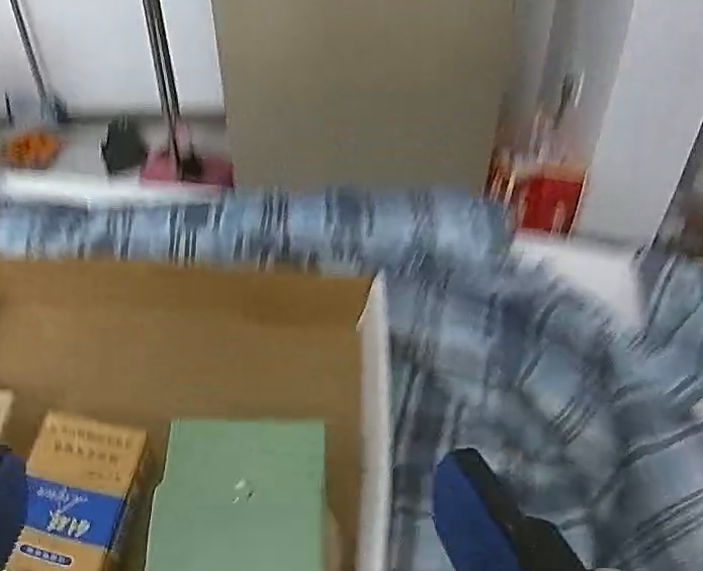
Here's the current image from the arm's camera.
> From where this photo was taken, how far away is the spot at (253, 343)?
32.8 cm.
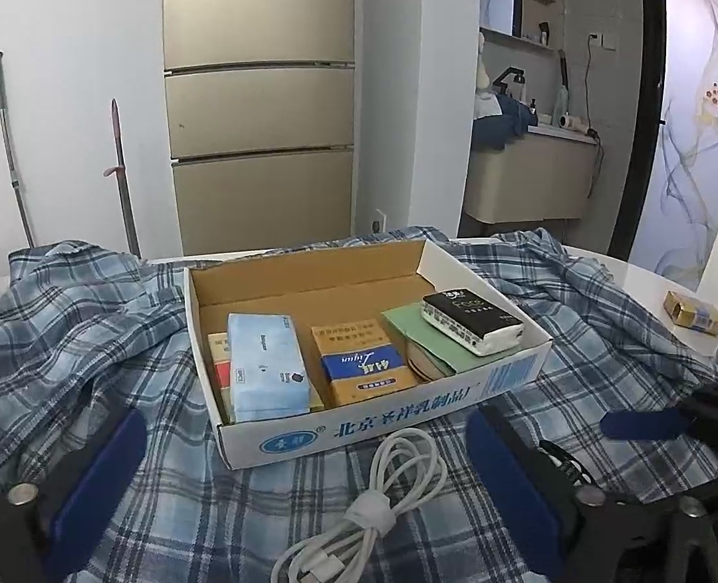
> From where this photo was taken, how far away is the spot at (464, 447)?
23.9 cm.
